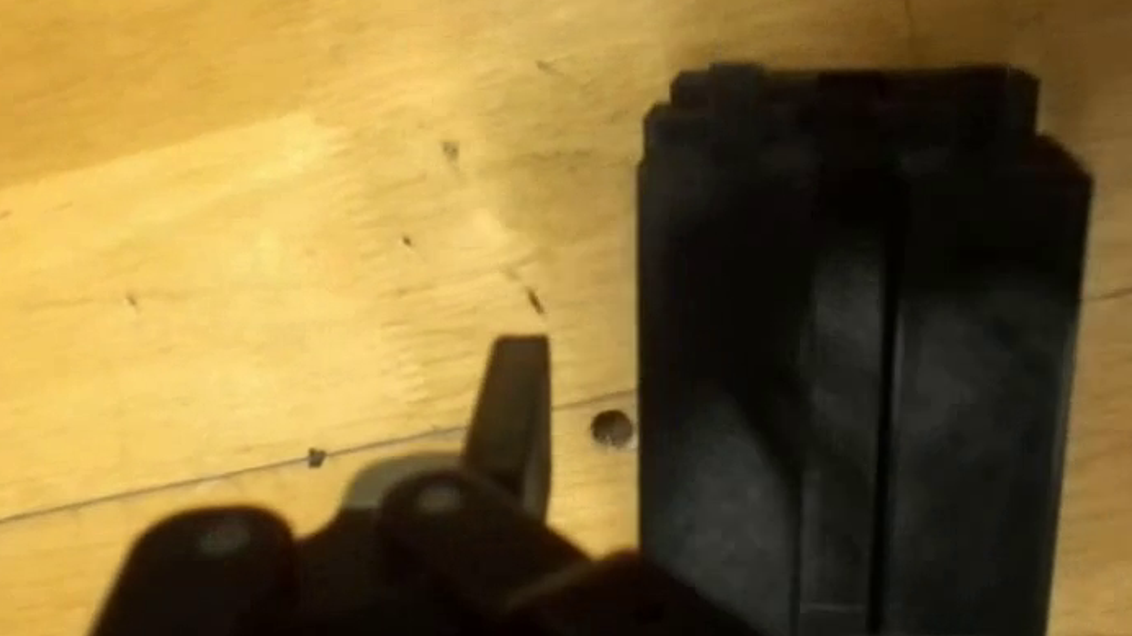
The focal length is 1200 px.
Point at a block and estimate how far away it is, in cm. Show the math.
Pixel: (733, 339)
Opposite edges: (638, 358), (1074, 363)
Size in the image = sqrt((1074 - 638)**2 + (363 - 358)**2) = 436 px
True size ~ 7.0 cm
Distance from the camera = focal length * true size / size in the image = 1200 * 7.0 / 436 = 19.3 cm
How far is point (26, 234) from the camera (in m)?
0.268
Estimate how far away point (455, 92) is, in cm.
24.7
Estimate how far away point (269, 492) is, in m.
0.279
